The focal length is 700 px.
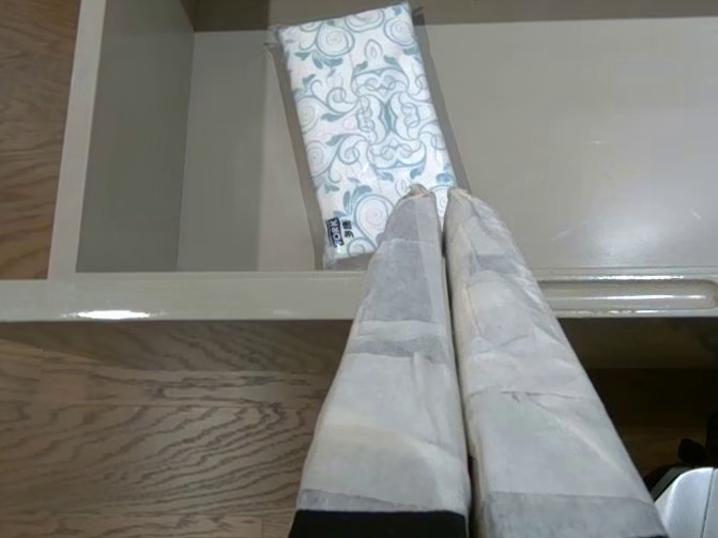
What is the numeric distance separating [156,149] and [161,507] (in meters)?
0.55

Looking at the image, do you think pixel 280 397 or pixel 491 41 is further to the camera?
pixel 280 397

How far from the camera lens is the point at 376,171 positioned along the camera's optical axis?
48.4cm

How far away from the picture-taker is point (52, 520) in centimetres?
87.9

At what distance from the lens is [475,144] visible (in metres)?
0.53

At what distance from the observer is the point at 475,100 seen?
0.54 meters

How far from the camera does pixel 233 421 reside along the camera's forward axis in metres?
0.89

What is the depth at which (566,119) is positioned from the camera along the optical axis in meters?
0.52

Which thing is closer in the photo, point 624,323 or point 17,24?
point 624,323

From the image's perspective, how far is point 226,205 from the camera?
52.9 centimetres

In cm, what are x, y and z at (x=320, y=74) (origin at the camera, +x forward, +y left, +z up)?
(51.0, 2.8, 14.3)

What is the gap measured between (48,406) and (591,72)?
766mm

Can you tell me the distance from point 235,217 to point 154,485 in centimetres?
49.0

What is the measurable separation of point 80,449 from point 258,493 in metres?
0.23

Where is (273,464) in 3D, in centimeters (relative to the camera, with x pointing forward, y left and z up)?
(86.9, 10.4, -24.0)

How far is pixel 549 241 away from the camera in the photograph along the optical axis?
505 millimetres

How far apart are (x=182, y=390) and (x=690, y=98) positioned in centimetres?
67.2

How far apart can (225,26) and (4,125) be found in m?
0.61

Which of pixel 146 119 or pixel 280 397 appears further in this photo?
pixel 280 397

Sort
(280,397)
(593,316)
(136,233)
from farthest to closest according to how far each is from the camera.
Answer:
(280,397) > (136,233) > (593,316)

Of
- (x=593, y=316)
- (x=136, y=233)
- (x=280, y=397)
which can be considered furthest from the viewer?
(x=280, y=397)

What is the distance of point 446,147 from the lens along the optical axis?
1.731 feet

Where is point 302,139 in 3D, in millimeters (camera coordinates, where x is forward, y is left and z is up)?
(537, 43, 100)
